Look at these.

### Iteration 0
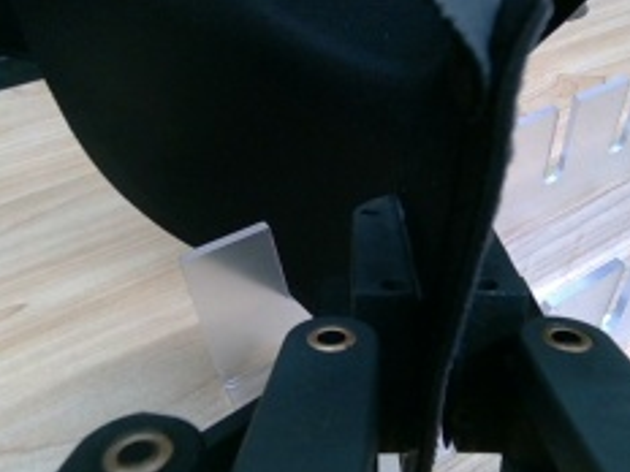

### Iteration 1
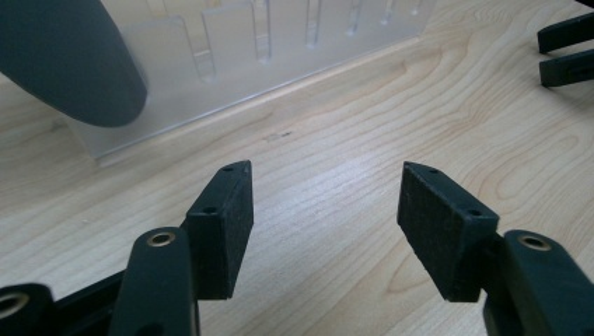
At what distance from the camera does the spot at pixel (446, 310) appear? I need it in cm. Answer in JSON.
{"answer_cm": 18.9}
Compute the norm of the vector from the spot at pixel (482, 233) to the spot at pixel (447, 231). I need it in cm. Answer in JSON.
{"answer_cm": 0.8}
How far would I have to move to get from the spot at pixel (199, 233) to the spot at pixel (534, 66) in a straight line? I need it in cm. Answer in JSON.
{"answer_cm": 42.4}
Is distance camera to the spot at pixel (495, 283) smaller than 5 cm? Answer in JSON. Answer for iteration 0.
{"answer": false}
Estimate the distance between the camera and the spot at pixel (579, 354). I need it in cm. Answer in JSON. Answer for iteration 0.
{"answer_cm": 7.0}
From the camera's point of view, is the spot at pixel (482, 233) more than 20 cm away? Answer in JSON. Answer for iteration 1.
{"answer": false}
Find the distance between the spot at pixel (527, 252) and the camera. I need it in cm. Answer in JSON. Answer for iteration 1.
{"answer_cm": 6.4}
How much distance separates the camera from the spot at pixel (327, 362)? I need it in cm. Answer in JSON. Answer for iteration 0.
{"answer_cm": 7.0}
